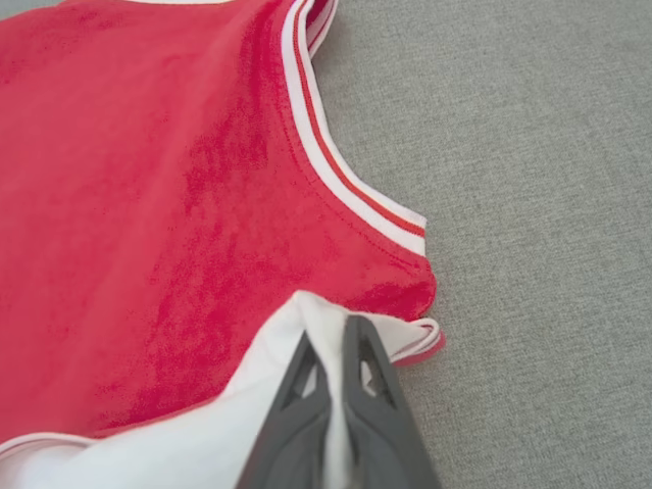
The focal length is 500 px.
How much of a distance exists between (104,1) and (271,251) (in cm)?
20.2

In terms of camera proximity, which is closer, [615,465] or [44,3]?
[615,465]

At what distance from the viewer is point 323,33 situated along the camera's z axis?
27.8 centimetres

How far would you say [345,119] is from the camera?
0.824 feet

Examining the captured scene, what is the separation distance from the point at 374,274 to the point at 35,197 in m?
0.170

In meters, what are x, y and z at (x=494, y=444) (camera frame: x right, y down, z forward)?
(0.061, 0.073, 0.170)

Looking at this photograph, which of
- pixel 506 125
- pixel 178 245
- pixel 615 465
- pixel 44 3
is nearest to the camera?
pixel 615 465

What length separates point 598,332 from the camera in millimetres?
183

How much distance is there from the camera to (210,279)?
20.5 cm

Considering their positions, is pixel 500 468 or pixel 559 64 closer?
pixel 500 468

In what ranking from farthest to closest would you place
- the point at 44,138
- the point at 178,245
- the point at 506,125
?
the point at 44,138 > the point at 506,125 > the point at 178,245

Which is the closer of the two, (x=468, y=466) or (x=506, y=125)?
(x=468, y=466)

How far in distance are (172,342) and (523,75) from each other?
8.12 inches

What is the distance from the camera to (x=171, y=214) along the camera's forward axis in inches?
8.68

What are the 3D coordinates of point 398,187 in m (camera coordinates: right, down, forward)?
(0.033, -0.025, 0.227)

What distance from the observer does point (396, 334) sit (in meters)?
0.176

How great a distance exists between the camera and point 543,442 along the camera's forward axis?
16.8cm

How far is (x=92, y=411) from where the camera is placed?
0.621ft

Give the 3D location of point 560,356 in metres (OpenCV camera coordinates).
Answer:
(0.090, 0.042, 0.181)

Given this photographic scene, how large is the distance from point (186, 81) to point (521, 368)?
21.1cm

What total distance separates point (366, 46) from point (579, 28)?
110 millimetres

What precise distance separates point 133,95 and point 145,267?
0.106m

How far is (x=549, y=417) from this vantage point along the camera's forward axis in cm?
17.1
